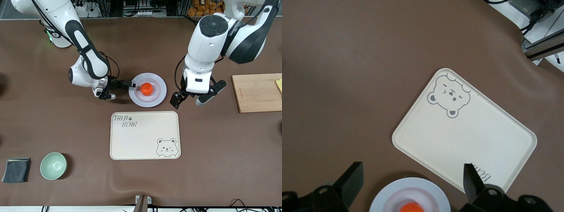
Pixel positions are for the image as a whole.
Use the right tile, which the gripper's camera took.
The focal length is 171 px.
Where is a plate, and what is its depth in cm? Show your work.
Position in the image: (392, 199)
Edges: (377, 194), (445, 194)
Size in the image = 445 − 377 = 68 px
True size ≈ 18.3 cm
Distance = focal length × true size / size in the image = 171 × 18.3 / 68 = 46.0 cm
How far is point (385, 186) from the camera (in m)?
0.45
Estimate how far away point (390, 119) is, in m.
0.48
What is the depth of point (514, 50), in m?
0.52
